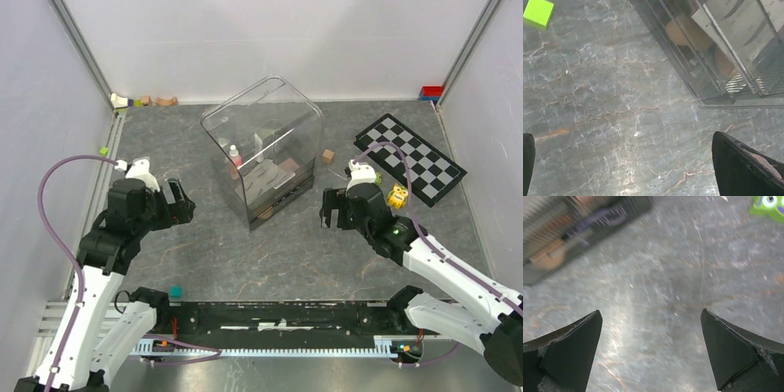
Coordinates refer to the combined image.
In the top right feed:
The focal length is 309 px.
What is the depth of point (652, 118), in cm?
36.7
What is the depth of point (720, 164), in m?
0.135
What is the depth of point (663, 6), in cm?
31.3
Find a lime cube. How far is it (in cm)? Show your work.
Pixel: (538, 11)
Opposite edges: (525, 7), (550, 17)
Size in pixels = sqrt((550 - 525)^2 + (17 - 7)^2) = 27 px
Real size ≈ 2.6 cm
Depth = focal length * real size / size in pixels = 309 * 2.6 / 27 = 29.8 cm
